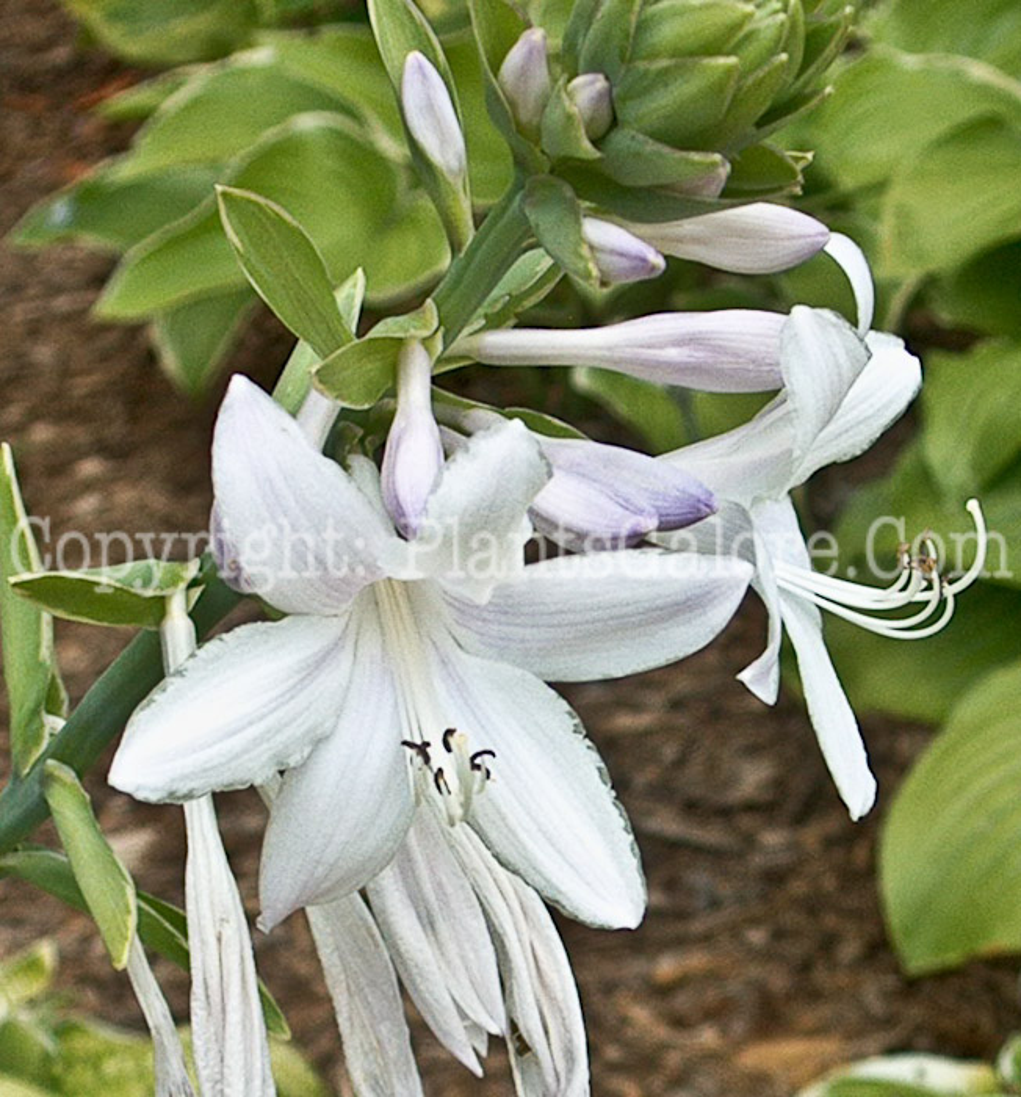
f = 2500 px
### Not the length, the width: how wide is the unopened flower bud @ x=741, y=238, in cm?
~0.8 cm

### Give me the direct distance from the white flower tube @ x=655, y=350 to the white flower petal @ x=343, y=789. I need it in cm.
~6.7 cm

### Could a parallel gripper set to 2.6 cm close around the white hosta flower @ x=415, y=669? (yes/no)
no

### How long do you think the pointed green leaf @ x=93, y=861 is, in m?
~0.027 m

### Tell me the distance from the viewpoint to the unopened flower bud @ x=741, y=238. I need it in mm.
~310 mm

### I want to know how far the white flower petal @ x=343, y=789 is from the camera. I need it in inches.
~11.4 in

